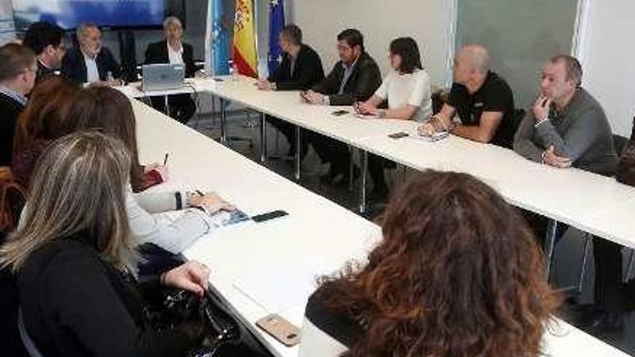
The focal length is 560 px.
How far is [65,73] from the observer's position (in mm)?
5030

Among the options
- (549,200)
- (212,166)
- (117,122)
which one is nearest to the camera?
(117,122)

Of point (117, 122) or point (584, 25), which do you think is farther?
point (584, 25)

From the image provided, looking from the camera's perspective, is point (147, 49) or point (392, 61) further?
point (147, 49)

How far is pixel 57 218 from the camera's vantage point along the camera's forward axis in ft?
4.35

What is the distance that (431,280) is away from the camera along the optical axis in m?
0.87

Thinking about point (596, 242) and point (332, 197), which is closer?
point (596, 242)

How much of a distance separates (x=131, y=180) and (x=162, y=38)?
211 inches

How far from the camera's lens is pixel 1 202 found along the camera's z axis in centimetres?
185

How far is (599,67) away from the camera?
4110 mm

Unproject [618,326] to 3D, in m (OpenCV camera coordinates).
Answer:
(1.36, 0.67, 2.53)

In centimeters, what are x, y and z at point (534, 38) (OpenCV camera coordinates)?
(177, -114, 461)

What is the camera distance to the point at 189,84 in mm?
5430

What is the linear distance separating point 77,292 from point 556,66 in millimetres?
2508

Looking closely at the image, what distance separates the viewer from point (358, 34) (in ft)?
14.9

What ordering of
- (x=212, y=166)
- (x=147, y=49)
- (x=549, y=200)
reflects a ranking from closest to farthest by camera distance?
(x=549, y=200)
(x=212, y=166)
(x=147, y=49)

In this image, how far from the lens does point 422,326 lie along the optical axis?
0.86 m

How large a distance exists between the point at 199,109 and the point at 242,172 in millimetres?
4310

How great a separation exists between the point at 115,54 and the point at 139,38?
35cm

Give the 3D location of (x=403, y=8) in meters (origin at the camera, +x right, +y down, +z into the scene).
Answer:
(0.84, -1.67, 5.56)

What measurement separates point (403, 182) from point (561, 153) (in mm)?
2136

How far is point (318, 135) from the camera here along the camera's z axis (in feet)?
15.6

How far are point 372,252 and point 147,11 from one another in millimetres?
6277
